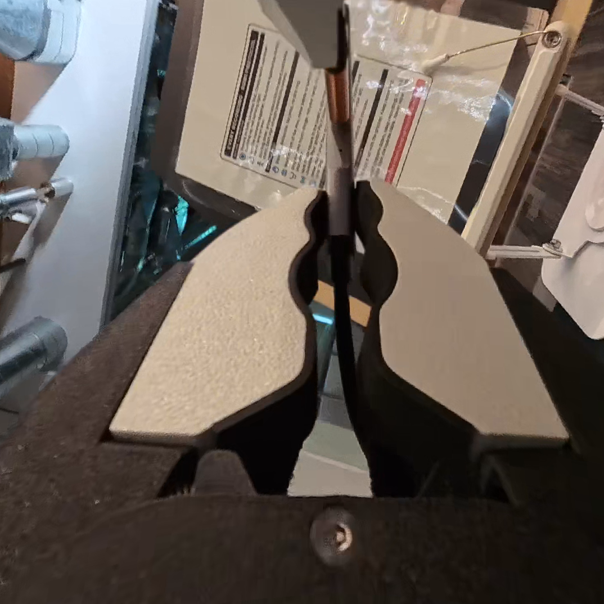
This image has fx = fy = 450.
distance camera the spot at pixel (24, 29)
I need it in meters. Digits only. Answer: 2.213
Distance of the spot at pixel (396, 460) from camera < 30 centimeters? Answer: Yep.
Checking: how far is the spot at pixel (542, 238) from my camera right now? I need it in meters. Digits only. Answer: 2.176
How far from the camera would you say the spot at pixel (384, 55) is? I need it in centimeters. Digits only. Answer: 33.1
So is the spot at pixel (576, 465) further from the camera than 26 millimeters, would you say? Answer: Yep.
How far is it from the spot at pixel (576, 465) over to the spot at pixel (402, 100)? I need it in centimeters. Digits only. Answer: 33.4
